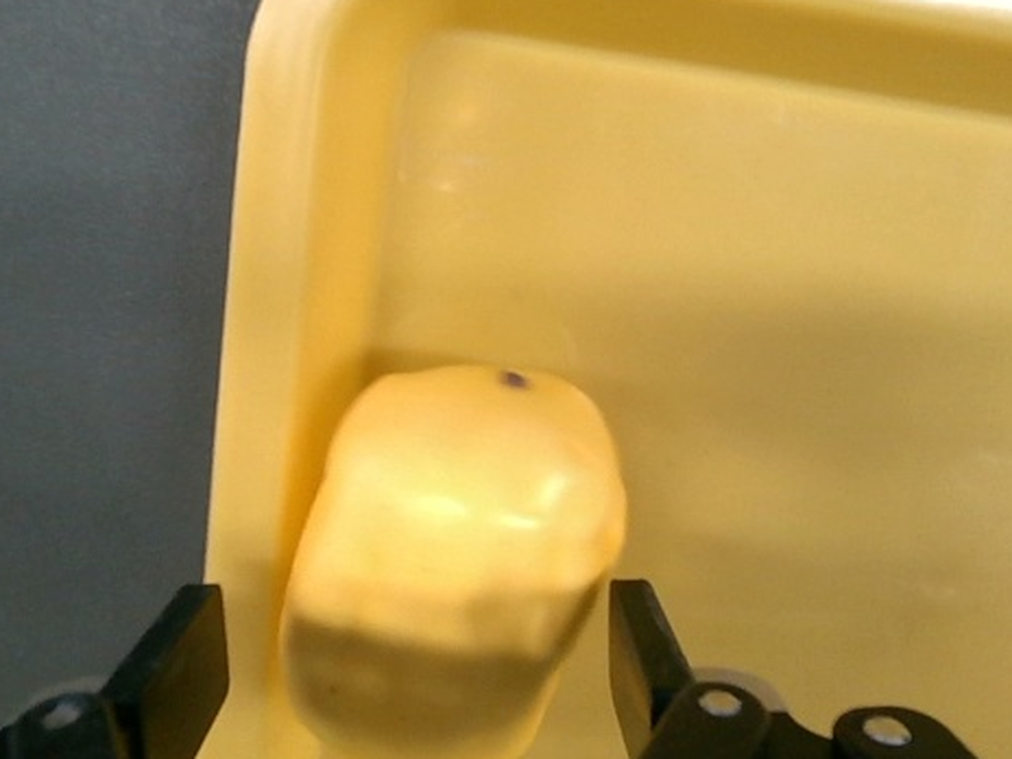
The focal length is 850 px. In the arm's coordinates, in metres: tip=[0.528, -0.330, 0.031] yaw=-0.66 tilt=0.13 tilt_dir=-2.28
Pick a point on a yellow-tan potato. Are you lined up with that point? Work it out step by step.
Yellow-tan potato: pixel (454, 563)
Spot straight below the gripper: (418, 651)
Gap right in the picture ~ 0.008 m
Gap up in the picture ~ 0.021 m
Picture right, in the arm's axes = (cos(yaw), sin(yaw)) = (cos(-0.66), sin(-0.66)) = (0.790, -0.613)
Picture up, in the arm's axes = (-sin(yaw), cos(yaw)) = (0.613, 0.790)
Move = gap right * picture right + gap up * picture up = 0.008 * (0.790, -0.613) + 0.021 * (0.613, 0.790) = (0.019, 0.012) m
New position = tip + move = (0.528, -0.330) + (0.019, 0.012) = (0.547, -0.318) m
Length of the move = sqrt(0.019**2 + 0.012**2) = 0.022 m
Lined up (within 0.02 m)? 0.022 >= 0.02, so no
